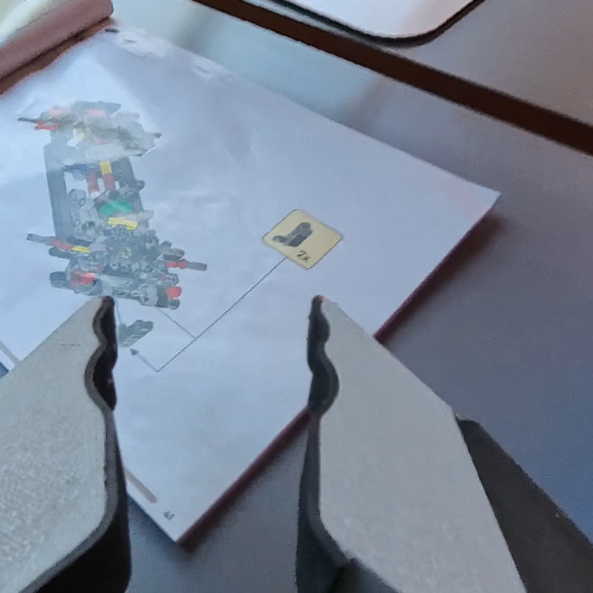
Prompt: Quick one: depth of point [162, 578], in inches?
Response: 6.1

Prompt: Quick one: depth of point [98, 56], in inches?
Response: 12.3

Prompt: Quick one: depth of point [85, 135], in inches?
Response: 10.7

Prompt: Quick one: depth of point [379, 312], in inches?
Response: 8.6

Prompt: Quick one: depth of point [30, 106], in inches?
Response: 11.2

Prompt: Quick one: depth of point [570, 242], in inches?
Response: 9.8

